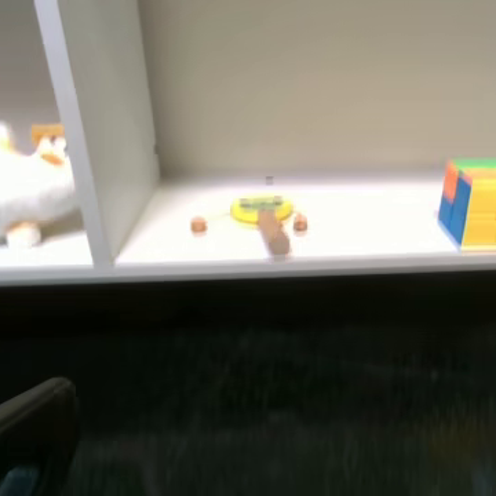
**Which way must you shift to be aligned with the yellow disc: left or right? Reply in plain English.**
Looks like left.

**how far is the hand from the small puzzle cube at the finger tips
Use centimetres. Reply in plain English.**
About 25.7 cm.

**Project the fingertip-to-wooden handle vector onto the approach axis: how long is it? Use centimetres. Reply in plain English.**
The wooden handle is 21.2 cm ahead.

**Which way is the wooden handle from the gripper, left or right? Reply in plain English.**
From what I can see, left.

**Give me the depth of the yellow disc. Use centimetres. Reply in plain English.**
Roughly 37.1 cm from the viewpoint.

